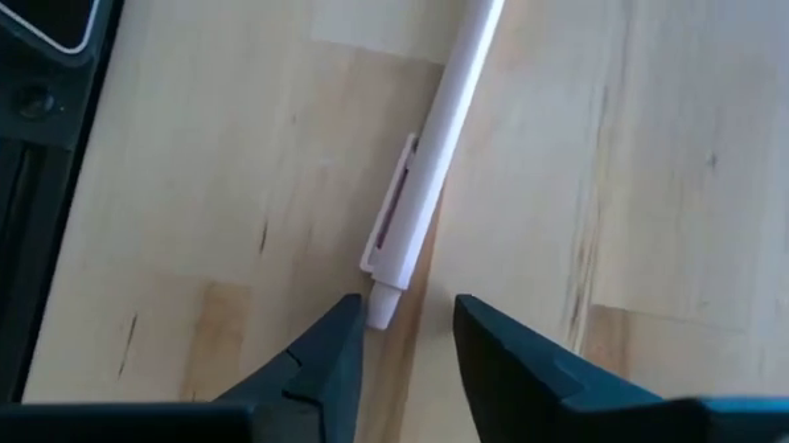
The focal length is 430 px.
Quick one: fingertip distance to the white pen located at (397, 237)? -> ~2.0 centimeters
